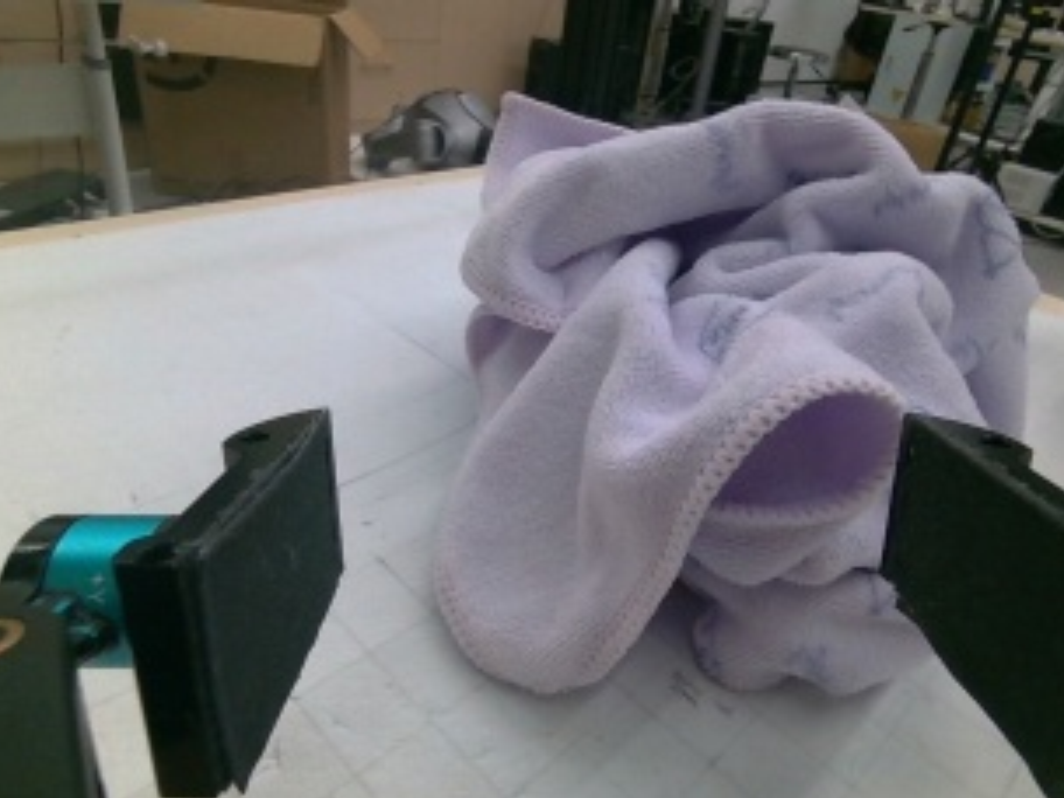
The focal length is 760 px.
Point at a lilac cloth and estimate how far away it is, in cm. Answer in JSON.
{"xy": [705, 467], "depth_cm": 12.2}
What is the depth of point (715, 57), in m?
3.711
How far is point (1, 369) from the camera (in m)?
0.257
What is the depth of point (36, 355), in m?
0.267
